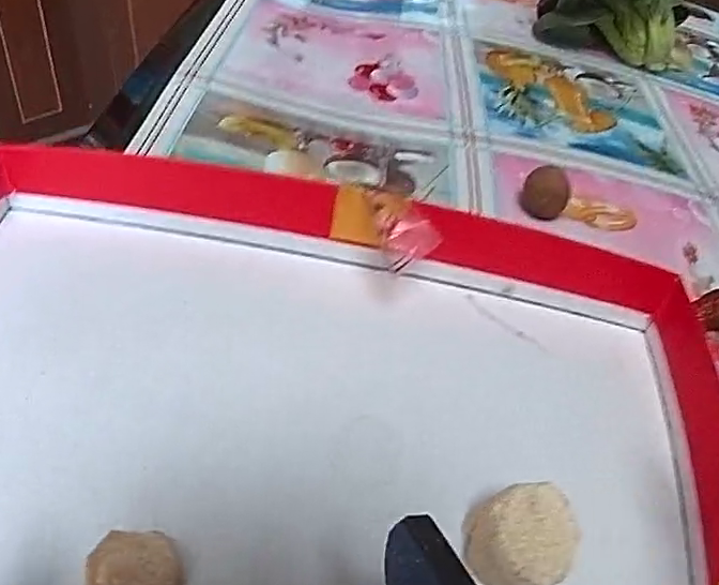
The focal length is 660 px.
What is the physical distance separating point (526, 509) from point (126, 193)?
6.55 inches

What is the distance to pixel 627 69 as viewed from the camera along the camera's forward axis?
1.444 ft

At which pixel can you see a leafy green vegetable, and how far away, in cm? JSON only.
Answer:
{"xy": [627, 10], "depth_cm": 41.5}

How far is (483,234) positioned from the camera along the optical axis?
22.6 centimetres

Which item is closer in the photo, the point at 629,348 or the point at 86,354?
the point at 86,354

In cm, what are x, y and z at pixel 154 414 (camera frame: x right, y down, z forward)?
(-5.7, 3.4, 17.5)

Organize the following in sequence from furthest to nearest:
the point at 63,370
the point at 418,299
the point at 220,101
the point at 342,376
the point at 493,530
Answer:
the point at 220,101, the point at 418,299, the point at 342,376, the point at 63,370, the point at 493,530

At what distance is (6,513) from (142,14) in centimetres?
136.4

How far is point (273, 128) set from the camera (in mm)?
302

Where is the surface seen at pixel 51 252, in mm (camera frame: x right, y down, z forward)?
(-105, -15, 210)

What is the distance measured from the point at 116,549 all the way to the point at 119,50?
143.9cm

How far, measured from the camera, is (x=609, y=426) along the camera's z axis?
0.207 metres

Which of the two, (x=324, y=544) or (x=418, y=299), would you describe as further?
(x=418, y=299)

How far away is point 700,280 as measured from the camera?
279 millimetres

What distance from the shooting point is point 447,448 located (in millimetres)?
187

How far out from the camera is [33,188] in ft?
0.714

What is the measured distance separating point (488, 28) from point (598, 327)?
288 millimetres

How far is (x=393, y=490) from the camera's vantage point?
6.84 inches
